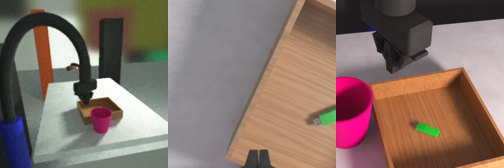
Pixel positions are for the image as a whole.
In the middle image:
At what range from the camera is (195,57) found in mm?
217

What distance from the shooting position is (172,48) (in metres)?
0.216

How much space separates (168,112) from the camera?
23.8 centimetres

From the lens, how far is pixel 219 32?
207 millimetres

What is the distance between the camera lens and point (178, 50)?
0.708 ft

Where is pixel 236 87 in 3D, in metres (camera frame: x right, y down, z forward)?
(-0.016, 0.003, 0.223)

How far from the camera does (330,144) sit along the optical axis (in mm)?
232

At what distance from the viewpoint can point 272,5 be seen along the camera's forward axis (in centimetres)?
19.5

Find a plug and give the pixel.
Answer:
(334, 115)

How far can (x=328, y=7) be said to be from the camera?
0.521 feet

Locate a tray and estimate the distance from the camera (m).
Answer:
[334, 78], 0.209 m
